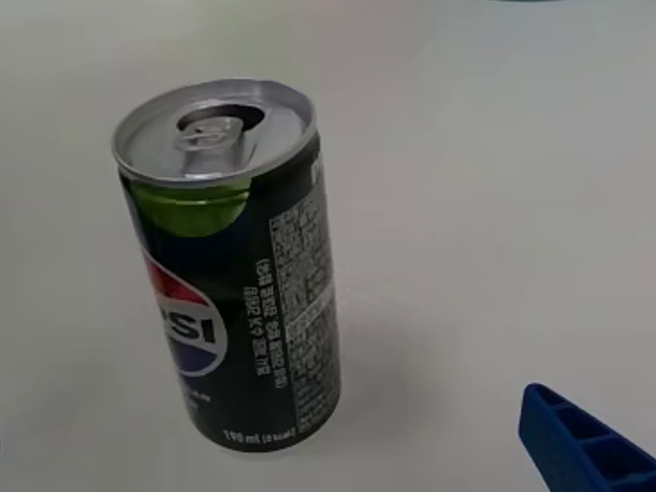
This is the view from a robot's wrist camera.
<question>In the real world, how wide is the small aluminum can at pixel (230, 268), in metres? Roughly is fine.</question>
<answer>Maybe 0.05 metres.</answer>
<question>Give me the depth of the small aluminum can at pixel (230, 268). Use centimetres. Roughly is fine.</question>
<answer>Approximately 17 centimetres.</answer>
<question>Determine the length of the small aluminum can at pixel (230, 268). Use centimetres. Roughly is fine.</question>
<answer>I'd put the small aluminum can at pixel (230, 268) at 11 centimetres.</answer>
